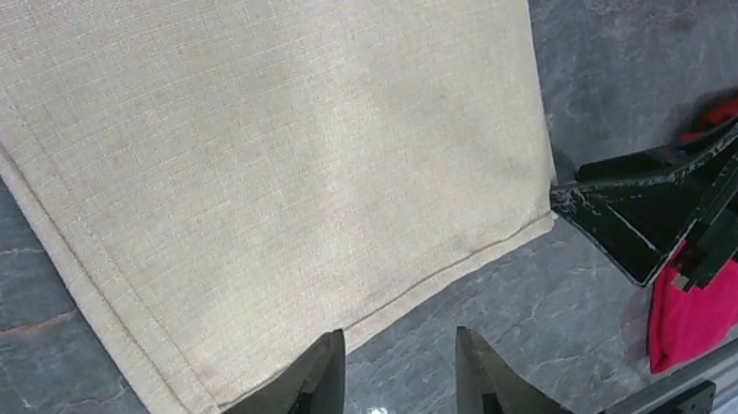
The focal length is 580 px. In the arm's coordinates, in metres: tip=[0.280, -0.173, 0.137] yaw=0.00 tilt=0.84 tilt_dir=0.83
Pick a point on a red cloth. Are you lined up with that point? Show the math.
Red cloth: pixel (694, 319)
Going straight down, the gripper lands at: (222, 244)
Offset right in the picture ≈ 0.402 m
Offset up in the picture ≈ -0.128 m
Picture right, in the arm's axes = (cos(yaw), sin(yaw)) = (cos(0.00), sin(0.00)) = (1.000, 0.000)
Picture up, in the arm's axes = (-sin(yaw), cos(yaw)) = (0.000, 1.000)
Move = offset right × picture right + offset up × picture up = 0.402 × (1.000, 0.000) + (-0.128) × (0.000, 1.000) = (0.402, -0.128) m
Target = tip + move = (0.280, -0.173) + (0.402, -0.128) = (0.682, -0.301) m
Distance to move = √(0.402² + (-0.128)²) = 0.422 m
Lined up (within 0.02 m)? 0.422 ≥ 0.02, so no
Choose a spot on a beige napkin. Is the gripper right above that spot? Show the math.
Beige napkin: pixel (261, 129)
Going straight down, the gripper lands at: (222, 244)
Offset right in the picture ≈ 0.021 m
Offset up in the picture ≈ 0.047 m
Picture right, in the arm's axes = (cos(yaw), sin(yaw)) = (cos(0.00), sin(0.00)) = (1.000, 0.000)
Picture up, in the arm's axes = (-sin(yaw), cos(yaw)) = (0.000, 1.000)
Move = offset right × picture right + offset up × picture up = 0.021 × (1.000, 0.000) + 0.047 × (0.000, 1.000) = (0.021, 0.047) m
Target = tip + move = (0.280, -0.173) + (0.021, 0.047) = (0.301, -0.126) m
Distance to move = √(0.021² + 0.047²) = 0.051 m
Lined up (within 0.02 m)? 0.051 ≥ 0.02, so no
